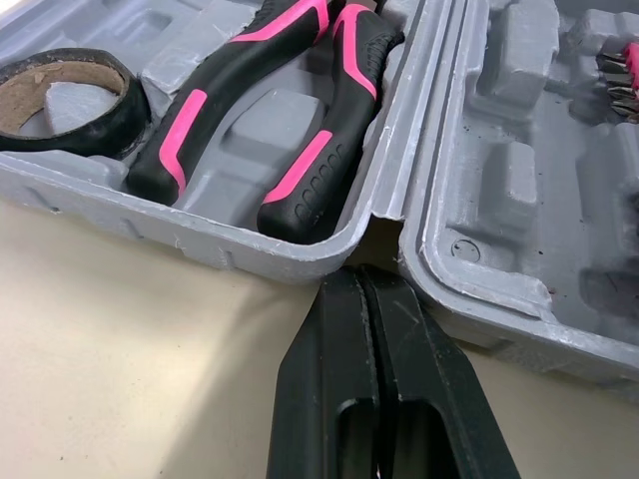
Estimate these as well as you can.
Between pixel (104, 95) and pixel (606, 66), the object deeper in the scene is pixel (606, 66).
Seen from the camera, pixel (108, 81) lies at a depth of 4.4 inches.
A straight line from pixel (104, 95) to pixel (356, 155) would be 3.0 inches long.
From the camera's viewpoint, the closer of pixel (356, 155) and pixel (431, 288) is pixel (431, 288).
Pixel (591, 351) appears at a camera distance of 2.9 inches.
